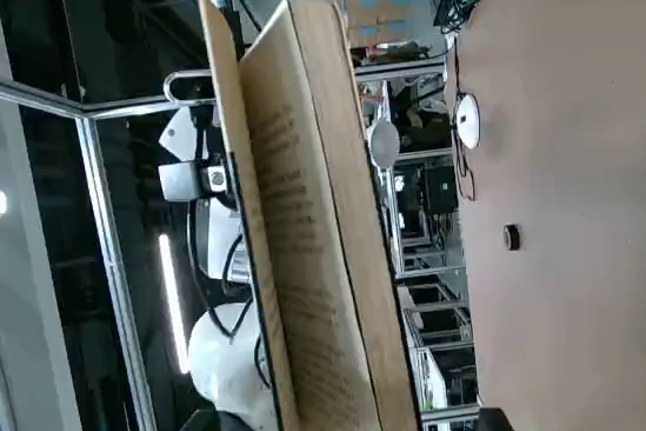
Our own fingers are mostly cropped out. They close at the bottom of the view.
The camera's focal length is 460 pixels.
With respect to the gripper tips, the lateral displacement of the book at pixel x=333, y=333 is 1 centimeter to the left.
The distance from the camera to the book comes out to 18 centimeters.
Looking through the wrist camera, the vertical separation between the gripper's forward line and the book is 2 centimeters up.
